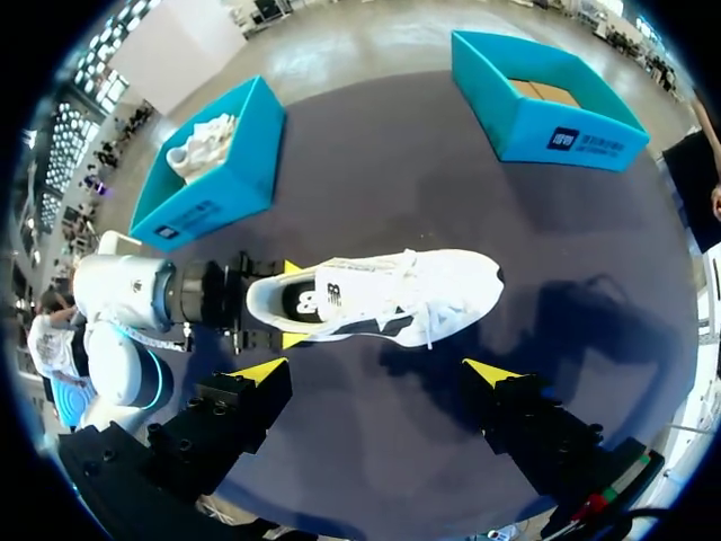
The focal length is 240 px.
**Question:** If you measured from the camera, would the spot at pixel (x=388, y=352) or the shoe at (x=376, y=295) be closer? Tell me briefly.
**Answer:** The shoe at (x=376, y=295), it seems.

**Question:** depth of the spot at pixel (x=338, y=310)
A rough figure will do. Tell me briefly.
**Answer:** Roughly 217 mm from the viewpoint.

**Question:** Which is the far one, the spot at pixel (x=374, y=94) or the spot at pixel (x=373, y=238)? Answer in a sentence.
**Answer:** The spot at pixel (x=374, y=94) is farther.

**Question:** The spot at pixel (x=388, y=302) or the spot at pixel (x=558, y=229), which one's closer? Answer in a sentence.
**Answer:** The spot at pixel (x=388, y=302) sits closer.

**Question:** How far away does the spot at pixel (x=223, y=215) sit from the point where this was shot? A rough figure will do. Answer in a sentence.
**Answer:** It's about 373 mm away.

